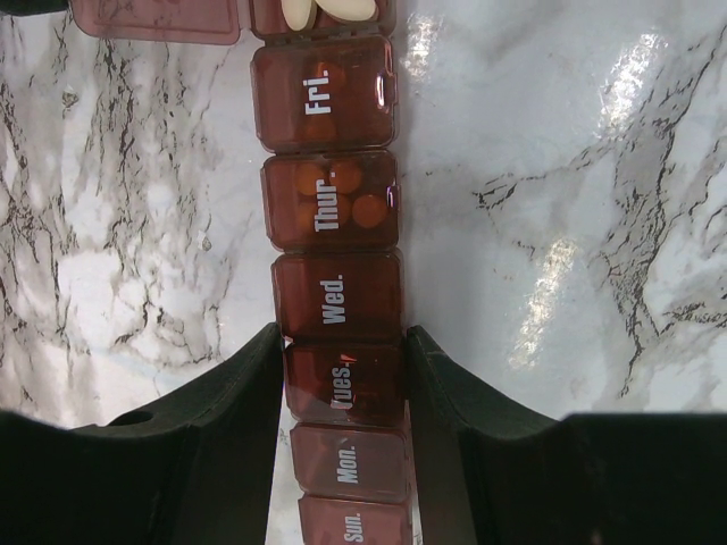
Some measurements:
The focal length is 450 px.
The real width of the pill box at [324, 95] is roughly 4 cm.
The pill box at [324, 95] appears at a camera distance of 12 cm.
